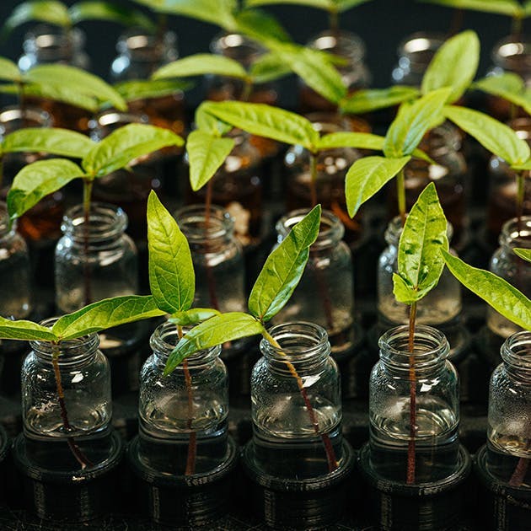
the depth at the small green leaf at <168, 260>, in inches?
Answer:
22.5 in.
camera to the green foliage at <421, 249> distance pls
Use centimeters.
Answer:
57.2 cm.
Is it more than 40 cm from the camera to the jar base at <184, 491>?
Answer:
Yes.
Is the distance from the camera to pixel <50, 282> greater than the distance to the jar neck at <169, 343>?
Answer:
Yes.
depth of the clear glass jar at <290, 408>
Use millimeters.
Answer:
587 mm.
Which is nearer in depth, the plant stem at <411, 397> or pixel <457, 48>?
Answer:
The plant stem at <411, 397>.
